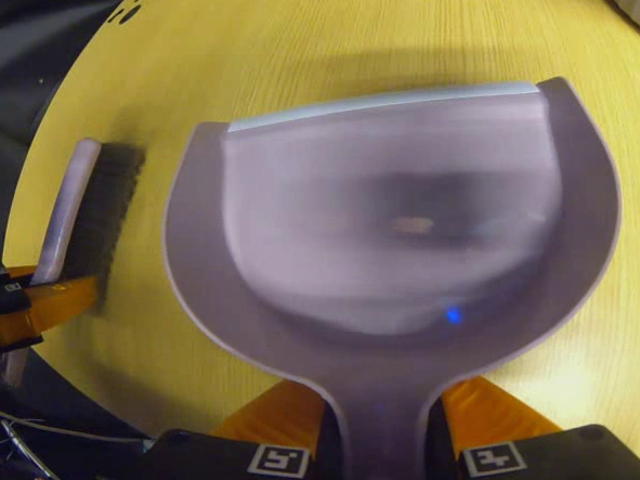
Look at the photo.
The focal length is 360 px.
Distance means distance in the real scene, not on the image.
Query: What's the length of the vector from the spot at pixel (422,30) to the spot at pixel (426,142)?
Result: About 0.12 metres.
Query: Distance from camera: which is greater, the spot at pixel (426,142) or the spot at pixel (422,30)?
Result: The spot at pixel (422,30).
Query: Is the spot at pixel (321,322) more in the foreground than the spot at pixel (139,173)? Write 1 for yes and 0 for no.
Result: 1
